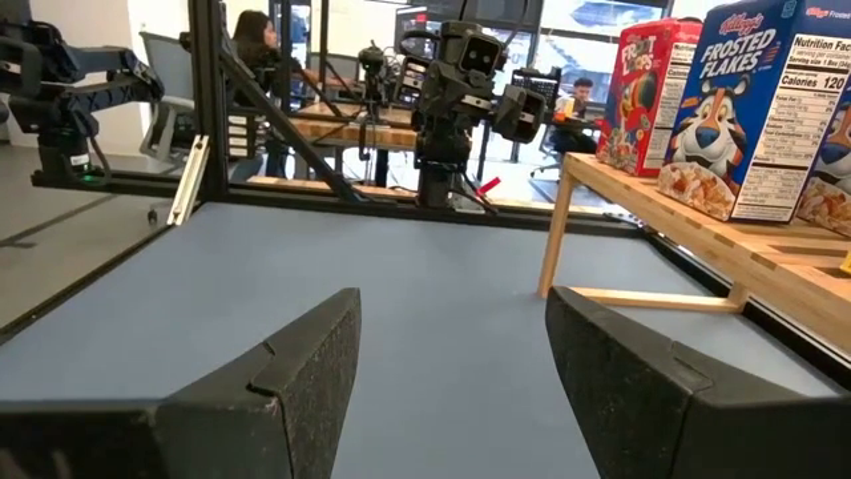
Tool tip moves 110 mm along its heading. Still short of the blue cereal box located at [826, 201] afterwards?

Yes.

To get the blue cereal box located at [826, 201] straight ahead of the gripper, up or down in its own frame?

Down.

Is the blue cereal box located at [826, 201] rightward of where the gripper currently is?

Yes.

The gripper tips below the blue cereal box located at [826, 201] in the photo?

Yes.

